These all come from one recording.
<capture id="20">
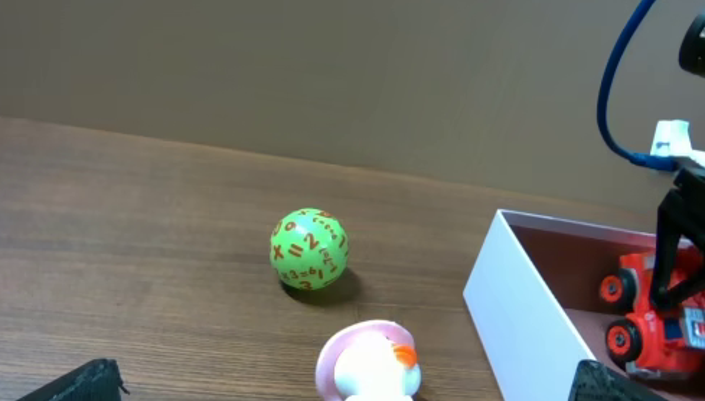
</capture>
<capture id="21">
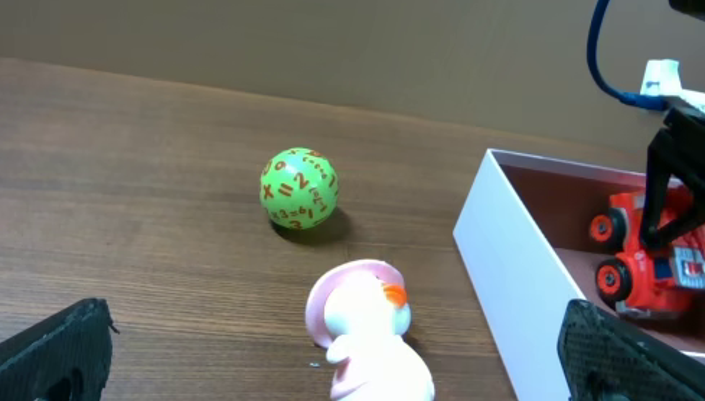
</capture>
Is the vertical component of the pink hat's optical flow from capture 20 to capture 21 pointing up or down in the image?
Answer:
up
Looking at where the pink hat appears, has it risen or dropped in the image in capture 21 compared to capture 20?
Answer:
risen
